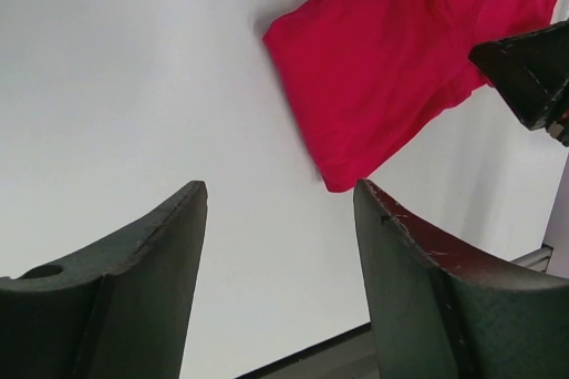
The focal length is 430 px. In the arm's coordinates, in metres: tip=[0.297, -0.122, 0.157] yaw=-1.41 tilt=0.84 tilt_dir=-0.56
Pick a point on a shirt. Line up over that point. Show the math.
Shirt: pixel (413, 57)
Spot straight below the gripper: (136, 112)
Error right in the image ≈ 0.237 m
Error up in the image ≈ 0.020 m
Image right, in the arm's axes = (cos(yaw), sin(yaw)) = (cos(-1.41), sin(-1.41)) = (0.160, -0.987)
Image up, in the arm's axes = (-sin(yaw), cos(yaw)) = (0.987, 0.160)
Move = error right · image right + error up · image up = 0.237 · (0.160, -0.987) + 0.020 · (0.987, 0.160) = (0.058, -0.231) m
Target = tip + move = (0.297, -0.122) + (0.058, -0.231) = (0.355, -0.353) m
Length of the move = √(0.058² + (-0.231)²) = 0.238 m
Lined up to begin with (within 0.02 m)? 0.238 ≥ 0.02, so no
